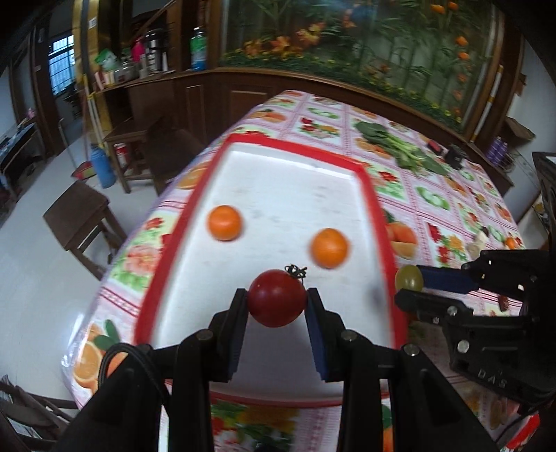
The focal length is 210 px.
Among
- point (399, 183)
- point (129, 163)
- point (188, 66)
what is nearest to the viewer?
point (399, 183)

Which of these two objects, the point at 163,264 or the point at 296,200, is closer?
the point at 163,264

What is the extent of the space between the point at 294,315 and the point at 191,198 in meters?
0.149

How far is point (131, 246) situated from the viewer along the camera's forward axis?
0.184 metres

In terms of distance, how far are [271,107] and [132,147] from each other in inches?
52.32

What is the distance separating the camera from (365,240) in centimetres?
23.0

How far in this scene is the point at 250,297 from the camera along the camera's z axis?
0.356 ft

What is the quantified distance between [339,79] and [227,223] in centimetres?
128.9

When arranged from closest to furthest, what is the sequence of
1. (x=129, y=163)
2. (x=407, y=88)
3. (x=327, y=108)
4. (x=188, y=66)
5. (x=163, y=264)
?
(x=163, y=264) → (x=327, y=108) → (x=407, y=88) → (x=188, y=66) → (x=129, y=163)

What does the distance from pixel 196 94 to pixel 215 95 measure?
12.9cm

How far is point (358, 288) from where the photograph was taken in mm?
191

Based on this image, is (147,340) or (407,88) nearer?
(147,340)

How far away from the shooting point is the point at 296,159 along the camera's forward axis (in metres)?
0.295

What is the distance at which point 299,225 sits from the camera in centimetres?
22.7

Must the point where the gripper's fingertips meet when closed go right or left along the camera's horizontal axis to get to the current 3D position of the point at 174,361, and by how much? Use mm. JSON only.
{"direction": "left", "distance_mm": 39}

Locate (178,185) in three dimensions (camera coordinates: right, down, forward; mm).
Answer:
(-123, -68, 246)

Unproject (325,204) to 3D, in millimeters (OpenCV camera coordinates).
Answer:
(61, -43, 254)

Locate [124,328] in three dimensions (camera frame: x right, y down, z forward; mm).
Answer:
(-127, 75, 135)

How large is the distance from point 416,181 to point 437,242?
152mm

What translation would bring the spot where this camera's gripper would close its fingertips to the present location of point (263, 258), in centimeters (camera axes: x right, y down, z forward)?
(-1.1, -1.7, 6.5)

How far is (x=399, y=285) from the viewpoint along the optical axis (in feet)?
0.443

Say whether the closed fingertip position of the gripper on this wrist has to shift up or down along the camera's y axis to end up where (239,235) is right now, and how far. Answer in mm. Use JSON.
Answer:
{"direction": "up", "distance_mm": 39}

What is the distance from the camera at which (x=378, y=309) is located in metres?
0.179

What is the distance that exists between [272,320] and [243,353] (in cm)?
6.3

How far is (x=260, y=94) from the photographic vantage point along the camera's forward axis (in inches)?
42.94

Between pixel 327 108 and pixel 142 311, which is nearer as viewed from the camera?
pixel 142 311

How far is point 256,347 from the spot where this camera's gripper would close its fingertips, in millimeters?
53
